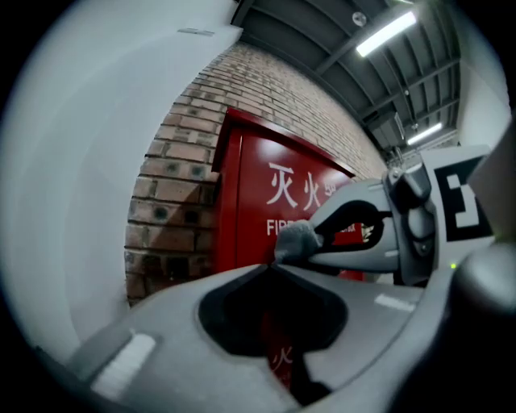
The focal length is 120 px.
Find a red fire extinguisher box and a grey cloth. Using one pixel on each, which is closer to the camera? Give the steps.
Red fire extinguisher box: at (276, 178), depth ≈ 15.8 cm
Grey cloth: at (298, 241), depth ≈ 11.0 cm
Comparison: 11.0 < 15.8
Closer to the camera: grey cloth
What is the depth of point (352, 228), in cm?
23.4
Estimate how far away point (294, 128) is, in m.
0.563
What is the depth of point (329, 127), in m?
0.825
